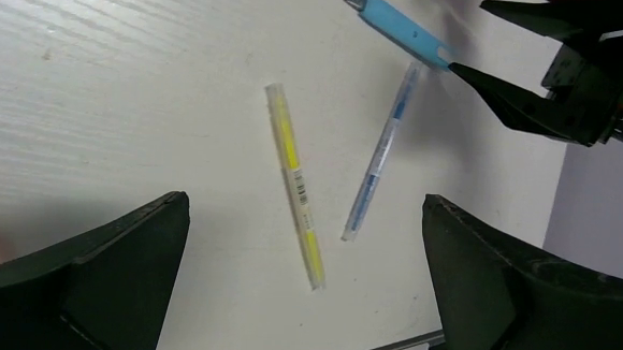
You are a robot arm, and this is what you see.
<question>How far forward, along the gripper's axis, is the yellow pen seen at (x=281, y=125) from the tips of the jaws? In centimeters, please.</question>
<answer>9.4</answer>
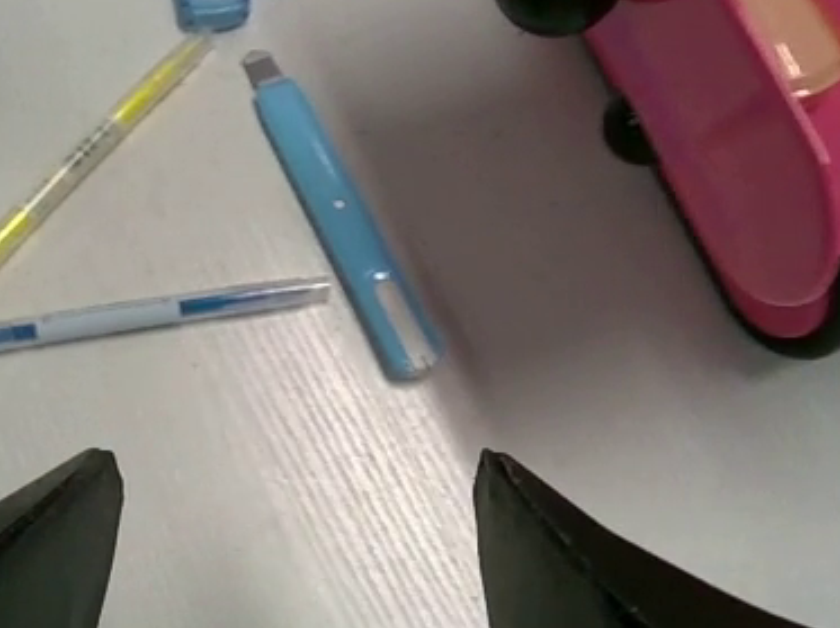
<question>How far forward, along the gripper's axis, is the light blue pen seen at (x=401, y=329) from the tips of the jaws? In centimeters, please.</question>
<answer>12.3</answer>
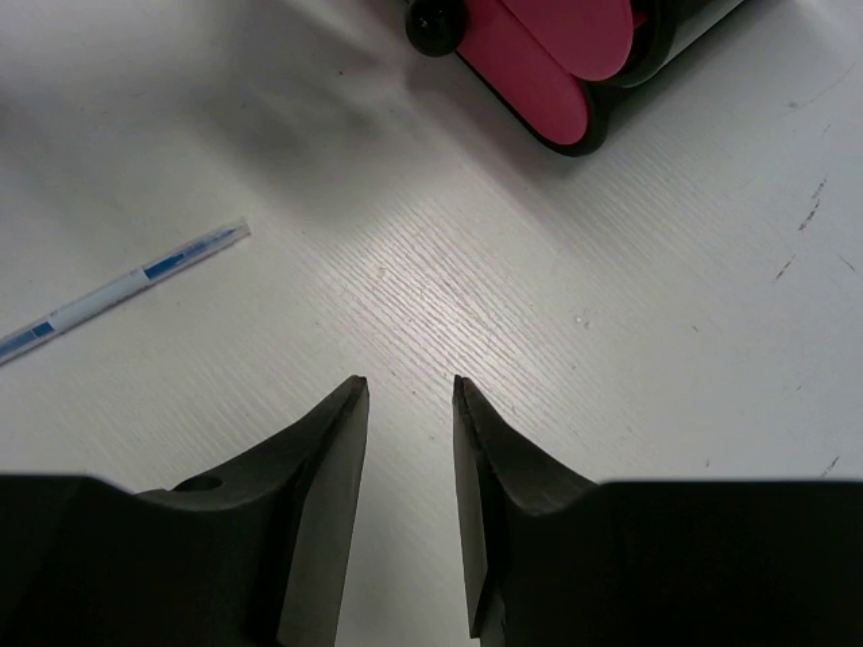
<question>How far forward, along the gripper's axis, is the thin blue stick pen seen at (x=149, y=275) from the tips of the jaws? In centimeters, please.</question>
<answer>10.0</answer>
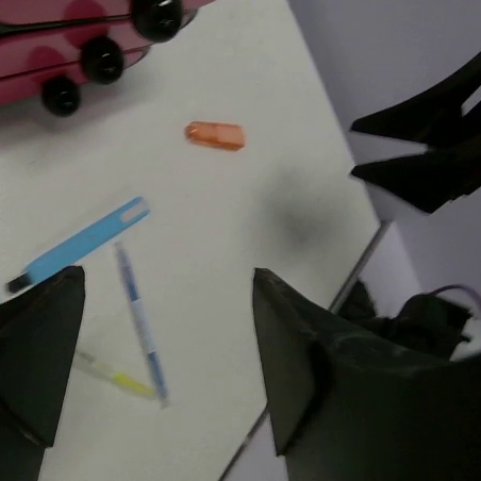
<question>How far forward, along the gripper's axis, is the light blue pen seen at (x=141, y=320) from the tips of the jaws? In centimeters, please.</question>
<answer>8.9</answer>
